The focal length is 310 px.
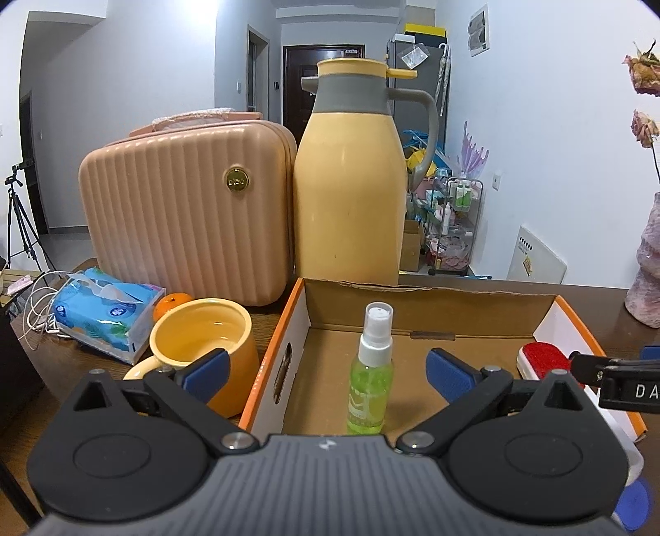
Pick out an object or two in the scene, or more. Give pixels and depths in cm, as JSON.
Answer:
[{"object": "peach ribbed case", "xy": [186, 206], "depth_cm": 32.4}, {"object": "tall yellow thermos jug", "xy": [351, 198], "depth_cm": 32.0}, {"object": "blue tissue pack", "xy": [107, 313], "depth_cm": 28.0}, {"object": "yellow mug", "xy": [206, 338], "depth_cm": 29.2}, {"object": "cardboard box", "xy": [429, 295], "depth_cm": 33.6}, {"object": "green spray bottle", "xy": [371, 384], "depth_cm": 20.5}]

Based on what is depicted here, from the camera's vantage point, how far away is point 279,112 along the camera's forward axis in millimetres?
3924

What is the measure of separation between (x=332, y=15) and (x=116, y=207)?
4.468 m

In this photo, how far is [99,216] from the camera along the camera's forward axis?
33.2 cm

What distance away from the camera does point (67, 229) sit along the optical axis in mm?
2780

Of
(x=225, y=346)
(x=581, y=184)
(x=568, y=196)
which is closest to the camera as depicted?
(x=225, y=346)

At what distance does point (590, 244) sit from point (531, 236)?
39.9cm

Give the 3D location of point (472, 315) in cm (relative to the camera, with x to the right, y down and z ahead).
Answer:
(17.1, 4.8, 34.0)

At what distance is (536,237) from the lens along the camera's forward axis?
112.0cm

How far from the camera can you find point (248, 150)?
293mm

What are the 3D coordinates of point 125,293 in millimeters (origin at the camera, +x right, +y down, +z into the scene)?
(-244, 22, 311)

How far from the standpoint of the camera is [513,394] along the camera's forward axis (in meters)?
0.082

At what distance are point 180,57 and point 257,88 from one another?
4.886 ft

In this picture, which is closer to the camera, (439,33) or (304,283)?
(304,283)

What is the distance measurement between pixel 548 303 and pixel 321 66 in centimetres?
39.0

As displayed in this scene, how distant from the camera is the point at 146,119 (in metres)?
2.172

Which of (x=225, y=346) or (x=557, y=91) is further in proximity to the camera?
(x=557, y=91)

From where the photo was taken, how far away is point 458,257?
1963 millimetres
